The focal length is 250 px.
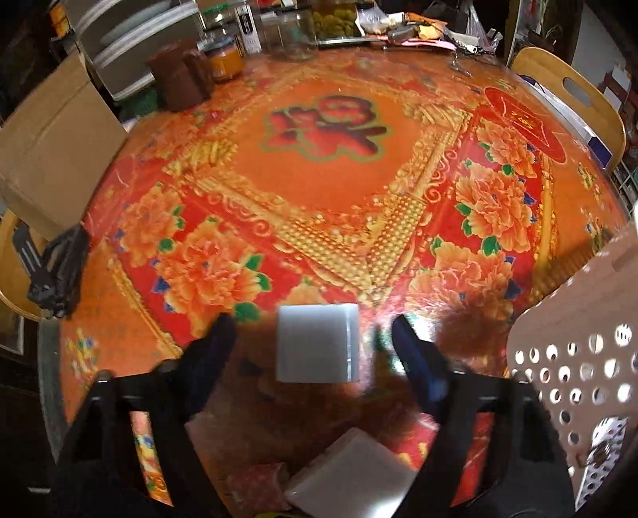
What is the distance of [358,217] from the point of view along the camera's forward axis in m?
0.178

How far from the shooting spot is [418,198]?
0.179 metres

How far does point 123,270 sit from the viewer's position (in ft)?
0.612

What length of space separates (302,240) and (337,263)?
31mm

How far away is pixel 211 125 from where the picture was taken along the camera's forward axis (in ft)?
0.863

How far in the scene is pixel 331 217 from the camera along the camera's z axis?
18.0 centimetres

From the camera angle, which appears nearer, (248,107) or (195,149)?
(195,149)

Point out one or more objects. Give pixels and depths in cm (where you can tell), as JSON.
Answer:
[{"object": "cardboard box", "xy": [55, 151]}, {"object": "white cube-shaped block", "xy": [318, 342], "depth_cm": 11.8}, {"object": "red-orange floral cloth", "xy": [319, 167], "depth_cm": 20.4}]

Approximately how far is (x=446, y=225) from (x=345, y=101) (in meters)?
0.188

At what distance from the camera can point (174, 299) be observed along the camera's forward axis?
0.168 meters

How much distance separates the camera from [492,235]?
0.155 meters

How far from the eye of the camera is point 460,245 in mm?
157

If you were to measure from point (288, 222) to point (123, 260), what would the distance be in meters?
0.174

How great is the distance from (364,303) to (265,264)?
0.073 metres

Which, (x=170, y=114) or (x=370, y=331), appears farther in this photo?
(x=170, y=114)

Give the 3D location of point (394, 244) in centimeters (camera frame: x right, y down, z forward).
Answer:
(5.9, -0.5, 16.5)

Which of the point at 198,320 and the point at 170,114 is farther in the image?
the point at 170,114

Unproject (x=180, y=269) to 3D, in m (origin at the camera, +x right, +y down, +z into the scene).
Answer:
(-0.106, 0.015, 0.178)
